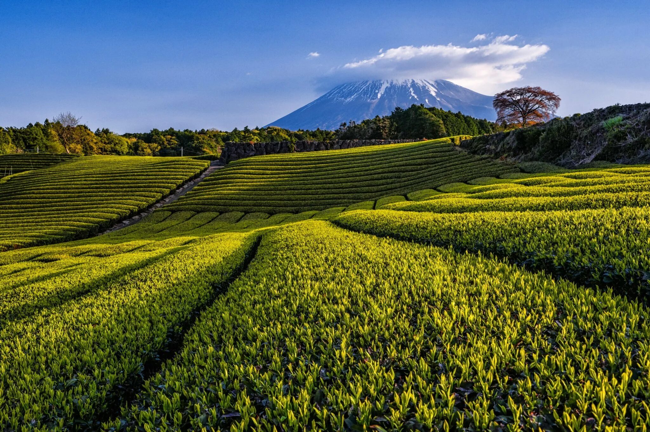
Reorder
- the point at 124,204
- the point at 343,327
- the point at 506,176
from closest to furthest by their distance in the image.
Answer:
the point at 343,327 → the point at 506,176 → the point at 124,204

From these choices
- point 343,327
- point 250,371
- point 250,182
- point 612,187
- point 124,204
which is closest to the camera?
point 250,371

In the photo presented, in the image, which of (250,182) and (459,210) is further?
(250,182)

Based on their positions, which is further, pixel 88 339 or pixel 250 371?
pixel 88 339

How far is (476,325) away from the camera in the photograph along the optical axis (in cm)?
349

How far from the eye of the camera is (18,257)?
640 inches

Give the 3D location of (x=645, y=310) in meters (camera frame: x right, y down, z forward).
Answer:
(3.86, 1.14, 3.66)

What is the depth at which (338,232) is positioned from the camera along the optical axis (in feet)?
37.0

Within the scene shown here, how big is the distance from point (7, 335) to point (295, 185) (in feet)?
104

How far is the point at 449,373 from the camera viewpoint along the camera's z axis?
2.67 meters

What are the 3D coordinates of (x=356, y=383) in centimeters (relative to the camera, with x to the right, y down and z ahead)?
(29, 153, 278)

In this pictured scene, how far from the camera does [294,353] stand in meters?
3.30

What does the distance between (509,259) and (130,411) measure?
6463mm

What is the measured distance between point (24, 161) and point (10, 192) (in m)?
27.4

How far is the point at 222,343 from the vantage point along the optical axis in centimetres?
388

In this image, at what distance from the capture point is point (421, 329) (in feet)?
11.4

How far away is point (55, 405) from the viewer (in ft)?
10.0

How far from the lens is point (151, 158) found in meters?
56.1

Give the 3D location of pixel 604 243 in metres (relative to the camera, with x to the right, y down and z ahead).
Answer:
(4.78, 0.47, 5.20)

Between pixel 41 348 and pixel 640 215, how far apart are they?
422 inches

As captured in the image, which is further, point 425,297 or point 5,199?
point 5,199

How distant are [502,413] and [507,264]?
3684 millimetres

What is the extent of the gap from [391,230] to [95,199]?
35.8m
